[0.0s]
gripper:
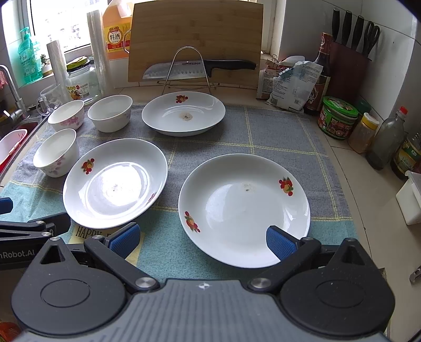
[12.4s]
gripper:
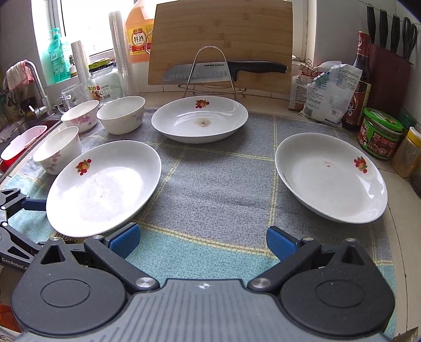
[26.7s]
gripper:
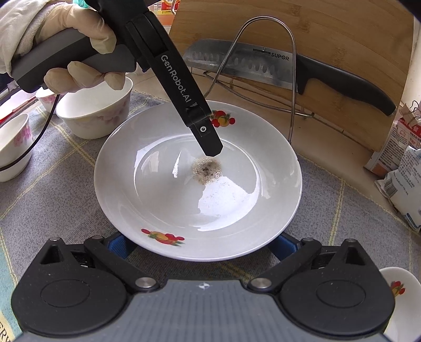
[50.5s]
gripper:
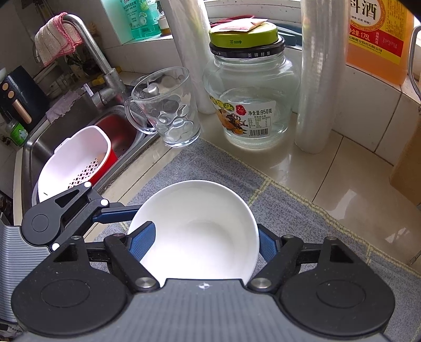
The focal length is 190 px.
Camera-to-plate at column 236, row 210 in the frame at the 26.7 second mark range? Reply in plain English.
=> It's about 6.0 in away.
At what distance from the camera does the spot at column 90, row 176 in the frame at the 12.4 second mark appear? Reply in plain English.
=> About 11.1 in.
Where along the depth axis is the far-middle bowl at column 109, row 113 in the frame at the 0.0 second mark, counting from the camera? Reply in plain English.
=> Roughly 16.6 in from the viewpoint.
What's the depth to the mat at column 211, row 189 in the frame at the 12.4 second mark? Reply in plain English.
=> 10.0 in, roughly.
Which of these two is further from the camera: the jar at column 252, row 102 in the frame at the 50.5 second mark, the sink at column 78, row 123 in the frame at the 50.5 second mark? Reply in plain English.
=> Looks like the sink.
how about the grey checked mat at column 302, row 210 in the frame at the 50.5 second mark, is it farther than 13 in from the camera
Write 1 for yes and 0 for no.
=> 0
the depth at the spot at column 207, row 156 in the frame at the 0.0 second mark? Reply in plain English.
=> 13.9 in from the camera.
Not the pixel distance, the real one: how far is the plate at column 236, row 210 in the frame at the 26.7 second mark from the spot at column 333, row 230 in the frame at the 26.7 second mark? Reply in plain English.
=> Looks like 4.1 in.
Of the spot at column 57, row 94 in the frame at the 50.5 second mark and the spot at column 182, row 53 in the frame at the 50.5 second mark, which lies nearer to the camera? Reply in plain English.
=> The spot at column 182, row 53 in the frame at the 50.5 second mark, by the look of it.
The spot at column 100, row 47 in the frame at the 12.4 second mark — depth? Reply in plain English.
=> The depth is 24.3 in.
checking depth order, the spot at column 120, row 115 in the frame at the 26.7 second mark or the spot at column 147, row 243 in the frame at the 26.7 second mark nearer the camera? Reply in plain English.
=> The spot at column 147, row 243 in the frame at the 26.7 second mark, I think.
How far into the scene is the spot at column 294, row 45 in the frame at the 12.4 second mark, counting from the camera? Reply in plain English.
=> Around 17.4 in.
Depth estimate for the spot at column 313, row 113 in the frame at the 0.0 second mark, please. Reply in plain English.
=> I'd say 18.6 in.
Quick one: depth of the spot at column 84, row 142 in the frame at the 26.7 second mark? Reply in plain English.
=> Close to 8.7 in.
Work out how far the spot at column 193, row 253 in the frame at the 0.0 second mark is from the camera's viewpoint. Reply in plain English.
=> Roughly 9.4 in from the viewpoint.
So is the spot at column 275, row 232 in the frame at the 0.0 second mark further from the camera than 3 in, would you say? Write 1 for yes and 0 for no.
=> 1
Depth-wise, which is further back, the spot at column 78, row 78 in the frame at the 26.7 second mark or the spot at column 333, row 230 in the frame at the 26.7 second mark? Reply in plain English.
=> The spot at column 333, row 230 in the frame at the 26.7 second mark.
